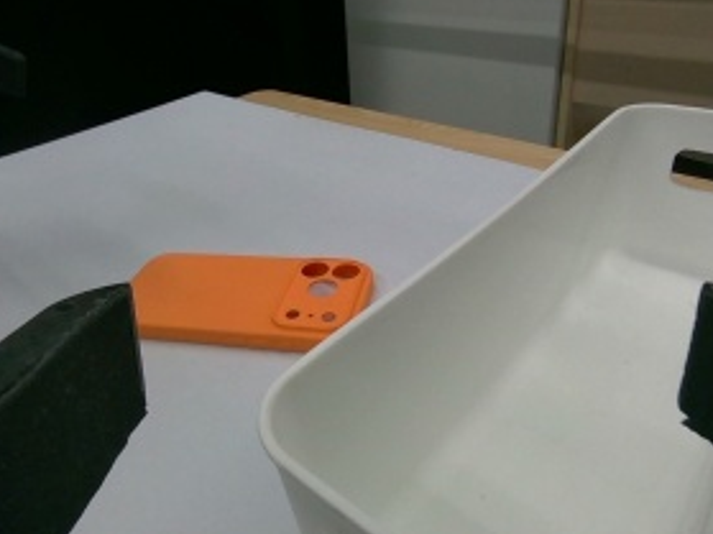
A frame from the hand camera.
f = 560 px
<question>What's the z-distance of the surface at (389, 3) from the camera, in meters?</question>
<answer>Roughly 1.678 meters from the viewpoint.</answer>
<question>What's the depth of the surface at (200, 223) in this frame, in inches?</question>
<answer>It's 16.9 inches away.</answer>
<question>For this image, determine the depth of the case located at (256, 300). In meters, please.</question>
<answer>0.317 meters from the camera.</answer>
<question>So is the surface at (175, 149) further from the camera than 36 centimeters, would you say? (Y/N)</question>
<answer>Y</answer>
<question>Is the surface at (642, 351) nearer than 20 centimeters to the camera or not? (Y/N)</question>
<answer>N</answer>
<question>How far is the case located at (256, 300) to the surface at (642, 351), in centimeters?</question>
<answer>It comes to 20.4 centimeters.</answer>
